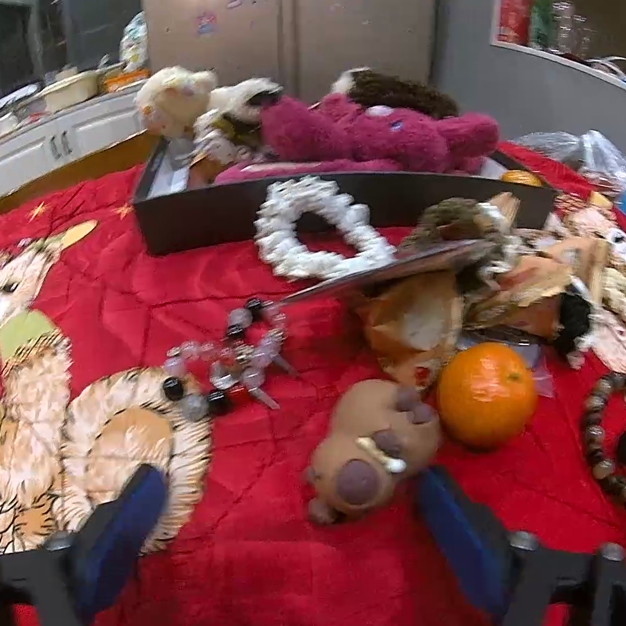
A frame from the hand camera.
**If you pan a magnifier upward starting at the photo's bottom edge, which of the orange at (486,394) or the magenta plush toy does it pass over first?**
the orange

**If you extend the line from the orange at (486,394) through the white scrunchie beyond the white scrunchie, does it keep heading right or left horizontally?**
left

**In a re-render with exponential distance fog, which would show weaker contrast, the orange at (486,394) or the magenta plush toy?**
the magenta plush toy

